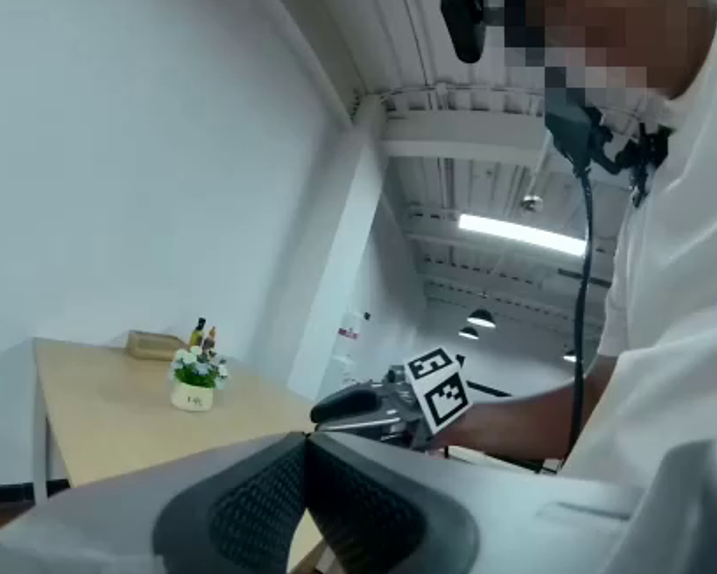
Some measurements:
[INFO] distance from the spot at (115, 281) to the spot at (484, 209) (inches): 136.7
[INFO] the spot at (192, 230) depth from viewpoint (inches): 38.0
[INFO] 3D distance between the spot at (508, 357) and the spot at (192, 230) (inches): 195.1
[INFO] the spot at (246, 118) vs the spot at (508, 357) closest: spot at (246, 118)
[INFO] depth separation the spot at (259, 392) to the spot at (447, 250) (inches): 126.6
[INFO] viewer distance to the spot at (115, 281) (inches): 27.8
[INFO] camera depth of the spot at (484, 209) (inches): 121.5
